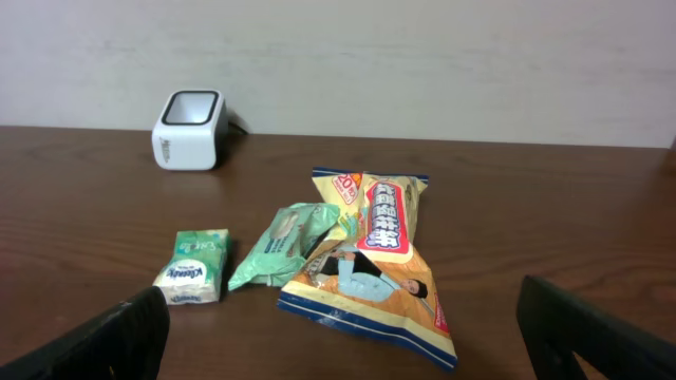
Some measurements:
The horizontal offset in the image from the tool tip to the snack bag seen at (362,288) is 2.1cm to the right.
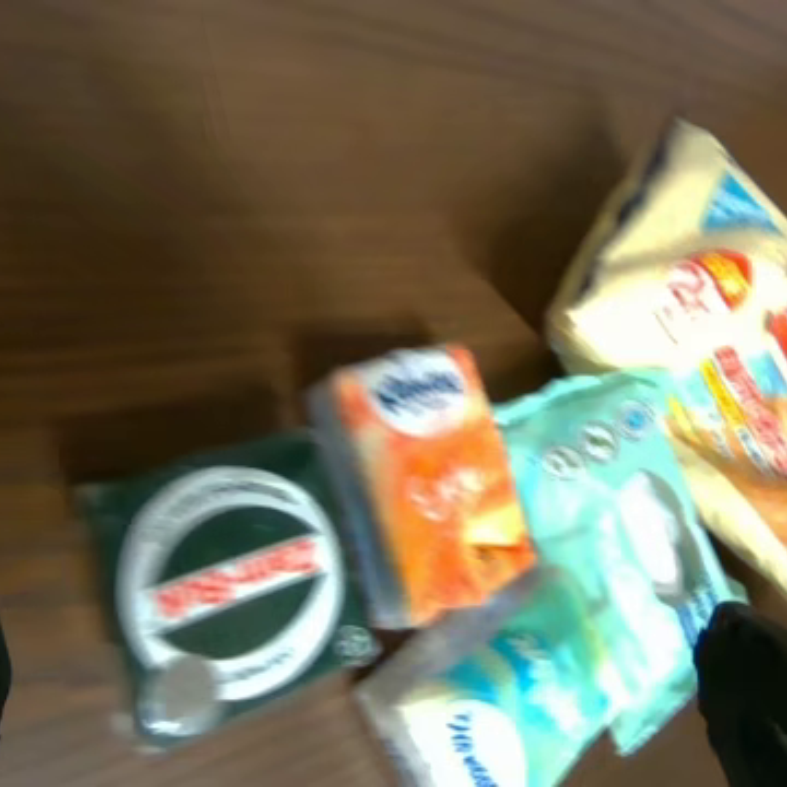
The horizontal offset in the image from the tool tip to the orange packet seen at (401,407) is 1.5cm to the right.
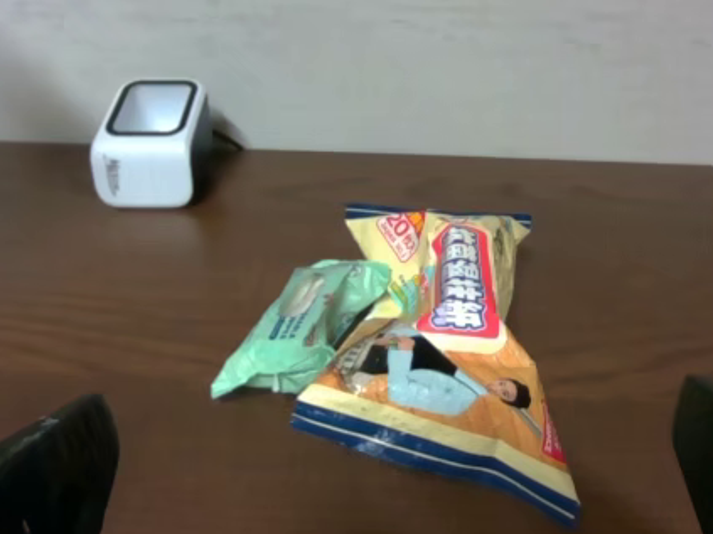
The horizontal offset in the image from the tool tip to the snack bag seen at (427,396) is 2.1cm to the right.
